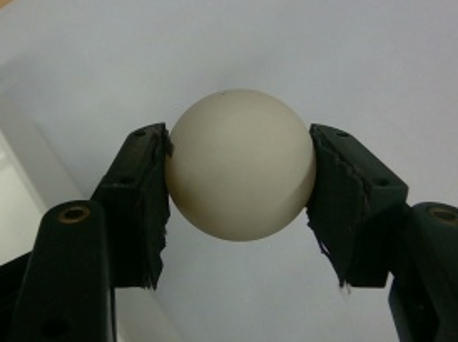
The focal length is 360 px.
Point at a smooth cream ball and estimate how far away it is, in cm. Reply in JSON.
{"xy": [239, 165], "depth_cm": 8.7}
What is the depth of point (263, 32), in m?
0.277
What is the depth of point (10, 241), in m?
0.239
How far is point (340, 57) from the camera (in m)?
0.266
